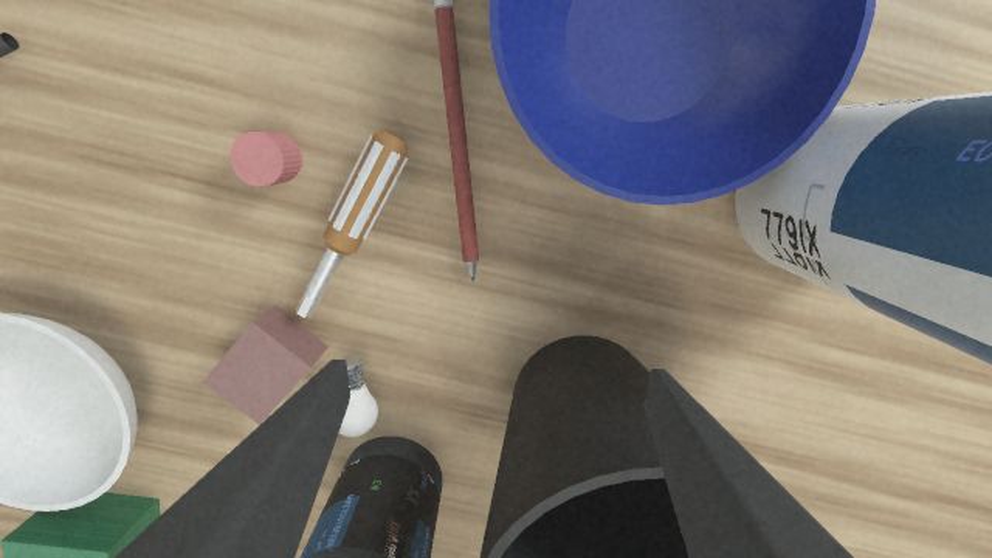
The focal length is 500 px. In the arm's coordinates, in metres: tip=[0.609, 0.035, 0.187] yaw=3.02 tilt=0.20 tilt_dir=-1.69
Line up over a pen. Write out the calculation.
Pen: at (456, 132)
Spot straight below the gripper: (499, 258)
Error right in the image: about -0.018 m
Error up in the image: about 0.052 m
Image right, in the arm's axes = (cos(yaw), sin(yaw)) = (cos(3.02), sin(3.02)) = (-0.993, 0.121)
Image up, in the arm's axes = (-sin(yaw), cos(yaw)) = (-0.121, -0.993)
Move = error right * image right + error up * image up = -0.018 * (-0.993, 0.121) + 0.052 * (-0.121, -0.993) = (0.012, -0.054) m
Target = tip + move = (0.609, 0.035) + (0.012, -0.054) = (0.621, -0.019) m
Length of the move = sqrt(0.012^2 + (-0.054)^2) = 0.055 m
Lined up already (within 0.02 m)? 0.055 >= 0.02, so no
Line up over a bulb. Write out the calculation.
Bulb: at (360, 402)
Spot straight below the gripper: (499, 258)
Error right in the image: about -0.059 m
Error up in the image: about -0.064 m
Image right, in the arm's axes = (cos(yaw), sin(yaw)) = (cos(3.02), sin(3.02)) = (-0.993, 0.121)
Image up, in the arm's axes = (-sin(yaw), cos(yaw)) = (-0.121, -0.993)
Move = error right * image right + error up * image up = -0.059 * (-0.993, 0.121) + (-0.064) * (-0.121, -0.993) = (0.066, 0.056) m
Target = tip + move = (0.609, 0.035) + (0.066, 0.056) = (0.675, 0.091) m
Length of the move = sqrt(0.066^2 + 0.056^2) = 0.087 m
Lined up already (within 0.02 m)? 0.087 >= 0.02, so no
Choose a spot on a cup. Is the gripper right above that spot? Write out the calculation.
Cup: at (580, 451)
Spot straight below the gripper: (499, 258)
Error right in the image: about 0.022 m
Error up in the image: about -0.026 m
Image right, in the arm's axes = (cos(yaw), sin(yaw)) = (cos(3.02), sin(3.02)) = (-0.993, 0.121)
Image up, in the arm's axes = (-sin(yaw), cos(yaw)) = (-0.121, -0.993)
Move = error right * image right + error up * image up = 0.022 * (-0.993, 0.121) + (-0.026) * (-0.121, -0.993) = (-0.019, 0.028) m
Target = tip + move = (0.609, 0.035) + (-0.019, 0.028) = (0.590, 0.063) m
Length of the move = sqrt((-0.019)^2 + 0.028^2) = 0.034 m
Lined up (within 0.02 m)? 0.034 >= 0.02, so no
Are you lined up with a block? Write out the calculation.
Block: at (265, 365)
Spot straight below the gripper: (499, 258)
Error right in the image: about -0.096 m
Error up in the image: about -0.044 m
Image right, in the arm's axes = (cos(yaw), sin(yaw)) = (cos(3.02), sin(3.02)) = (-0.993, 0.121)
Image up, in the arm's axes = (-sin(yaw), cos(yaw)) = (-0.121, -0.993)
Move = error right * image right + error up * image up = -0.096 * (-0.993, 0.121) + (-0.044) * (-0.121, -0.993) = (0.101, 0.032) m
Target = tip + move = (0.609, 0.035) + (0.101, 0.032) = (0.710, 0.067) m
Length of the move = sqrt(0.101^2 + 0.032^2) = 0.106 m
Lined up (within 0.02 m)? 0.106 >= 0.02, so no
